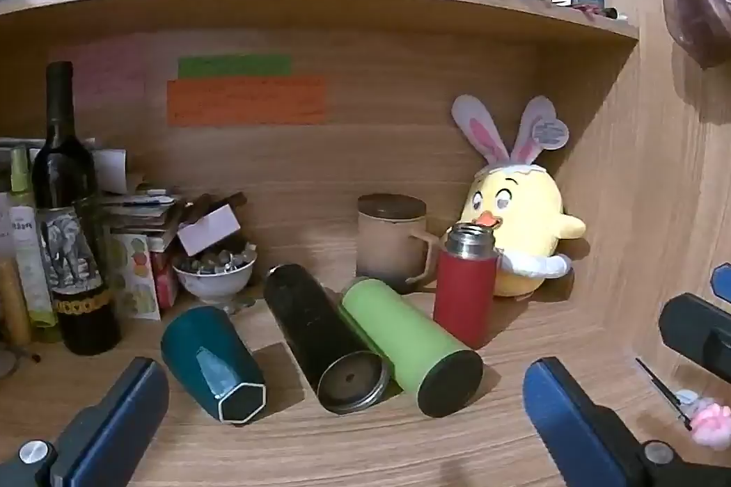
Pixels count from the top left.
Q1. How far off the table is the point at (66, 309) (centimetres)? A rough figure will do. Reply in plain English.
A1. Measured up from the table, the point at (66, 309) is at 6 centimetres.

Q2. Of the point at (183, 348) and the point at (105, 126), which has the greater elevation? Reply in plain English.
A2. The one that's higher is the point at (105, 126).

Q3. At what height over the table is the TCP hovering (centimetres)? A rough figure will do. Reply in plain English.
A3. To bring its tips level with the table, the hand must descend 17 centimetres.

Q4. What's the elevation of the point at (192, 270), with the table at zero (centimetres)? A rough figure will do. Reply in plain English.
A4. The point at (192, 270) is 5 centimetres above the table.

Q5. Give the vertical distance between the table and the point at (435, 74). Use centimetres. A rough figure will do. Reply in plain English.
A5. Measured up from the table, the point at (435, 74) is at 29 centimetres.

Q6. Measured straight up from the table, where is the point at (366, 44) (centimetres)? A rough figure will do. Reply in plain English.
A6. The point at (366, 44) is 32 centimetres above the table.

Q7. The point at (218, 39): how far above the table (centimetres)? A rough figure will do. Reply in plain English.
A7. The point at (218, 39) is 33 centimetres above the table.

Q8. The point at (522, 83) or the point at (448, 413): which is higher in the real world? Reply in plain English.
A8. The one that's higher is the point at (522, 83).

